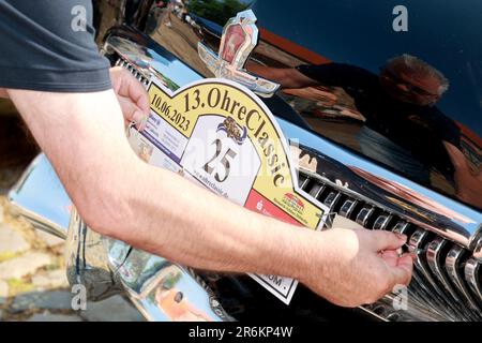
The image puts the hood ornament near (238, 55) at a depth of one hundred eighty-three centimetres.
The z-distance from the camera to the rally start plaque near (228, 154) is one hundred eighty-five centimetres.
